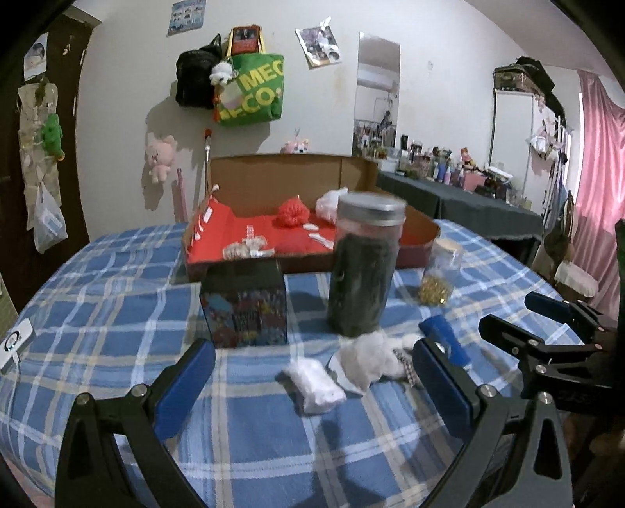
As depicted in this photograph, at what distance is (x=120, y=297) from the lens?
0.782 ft

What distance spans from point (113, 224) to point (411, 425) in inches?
66.87

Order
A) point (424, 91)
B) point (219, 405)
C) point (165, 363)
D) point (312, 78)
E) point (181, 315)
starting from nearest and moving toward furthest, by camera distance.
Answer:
point (219, 405), point (165, 363), point (181, 315), point (312, 78), point (424, 91)

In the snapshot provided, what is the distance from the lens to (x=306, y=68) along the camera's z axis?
0.968 m

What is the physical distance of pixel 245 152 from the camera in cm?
115.3

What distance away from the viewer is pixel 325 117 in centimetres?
115.0

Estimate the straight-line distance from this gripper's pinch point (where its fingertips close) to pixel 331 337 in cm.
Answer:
9.9

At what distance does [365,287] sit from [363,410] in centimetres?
10.0

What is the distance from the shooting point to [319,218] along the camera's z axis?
0.513 m

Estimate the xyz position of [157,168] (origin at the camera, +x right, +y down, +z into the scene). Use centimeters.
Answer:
(-80.3, -53.0, 96.4)

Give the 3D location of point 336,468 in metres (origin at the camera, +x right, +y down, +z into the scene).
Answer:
(0.015, 0.126, 0.115)

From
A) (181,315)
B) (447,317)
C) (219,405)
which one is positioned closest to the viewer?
(219,405)

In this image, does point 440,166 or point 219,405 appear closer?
point 219,405

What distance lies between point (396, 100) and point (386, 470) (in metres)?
1.667

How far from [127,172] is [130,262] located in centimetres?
116.6

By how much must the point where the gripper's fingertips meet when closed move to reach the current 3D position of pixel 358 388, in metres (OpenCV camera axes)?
(0.036, 0.056, 0.037)

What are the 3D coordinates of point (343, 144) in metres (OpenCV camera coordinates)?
(0.181, -0.743, 1.257)

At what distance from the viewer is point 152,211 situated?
1.156 metres

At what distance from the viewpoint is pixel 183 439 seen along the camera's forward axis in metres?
0.118

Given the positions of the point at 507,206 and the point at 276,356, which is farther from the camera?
the point at 507,206

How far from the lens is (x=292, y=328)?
23.1 centimetres

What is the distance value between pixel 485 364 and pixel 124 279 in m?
0.465

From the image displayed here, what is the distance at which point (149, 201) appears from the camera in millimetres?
1125

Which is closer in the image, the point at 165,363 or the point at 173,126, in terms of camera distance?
the point at 165,363

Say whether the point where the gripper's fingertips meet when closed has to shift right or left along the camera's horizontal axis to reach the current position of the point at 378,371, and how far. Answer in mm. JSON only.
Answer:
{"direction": "right", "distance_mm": 52}

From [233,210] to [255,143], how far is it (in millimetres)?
872

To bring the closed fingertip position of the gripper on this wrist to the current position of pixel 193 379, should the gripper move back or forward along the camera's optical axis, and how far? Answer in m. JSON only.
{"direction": "back", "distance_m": 0.048}
